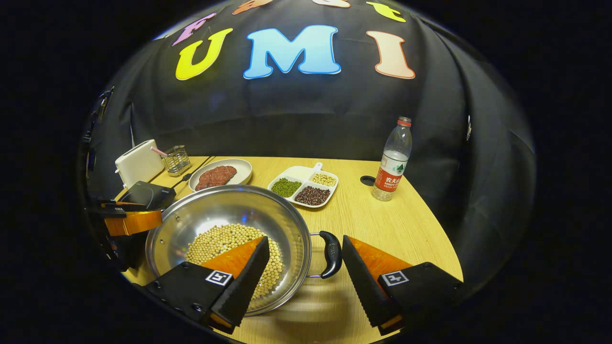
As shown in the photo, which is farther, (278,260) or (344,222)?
(344,222)

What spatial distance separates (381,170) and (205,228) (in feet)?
1.346

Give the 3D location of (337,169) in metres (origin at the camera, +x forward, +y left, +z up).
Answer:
(0.504, -0.103, 0.023)

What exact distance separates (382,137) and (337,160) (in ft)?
0.682

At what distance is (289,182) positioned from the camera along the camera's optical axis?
1.345 ft

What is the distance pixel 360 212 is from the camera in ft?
1.058

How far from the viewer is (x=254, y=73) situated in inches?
16.61

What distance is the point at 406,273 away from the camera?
0.060 m

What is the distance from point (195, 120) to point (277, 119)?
0.405 meters

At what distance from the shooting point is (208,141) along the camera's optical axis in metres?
0.590

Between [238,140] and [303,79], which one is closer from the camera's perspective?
[303,79]

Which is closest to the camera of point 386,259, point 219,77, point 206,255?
point 386,259

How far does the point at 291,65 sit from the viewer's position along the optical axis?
15.87 inches

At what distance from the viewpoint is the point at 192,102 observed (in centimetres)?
47.6

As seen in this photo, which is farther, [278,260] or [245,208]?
[245,208]

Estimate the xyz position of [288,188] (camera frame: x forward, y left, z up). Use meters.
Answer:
(0.388, 0.048, -0.038)

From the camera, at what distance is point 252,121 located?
53.6cm

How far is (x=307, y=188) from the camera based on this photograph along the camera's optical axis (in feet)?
1.269

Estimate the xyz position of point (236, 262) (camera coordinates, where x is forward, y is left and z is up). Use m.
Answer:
(0.088, 0.052, -0.073)

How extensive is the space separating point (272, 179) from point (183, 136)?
1.875 ft

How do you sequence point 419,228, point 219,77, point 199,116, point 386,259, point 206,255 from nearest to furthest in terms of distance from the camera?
point 386,259
point 206,255
point 419,228
point 219,77
point 199,116

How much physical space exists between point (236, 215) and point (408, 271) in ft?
0.961

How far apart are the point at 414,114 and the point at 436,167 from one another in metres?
0.319
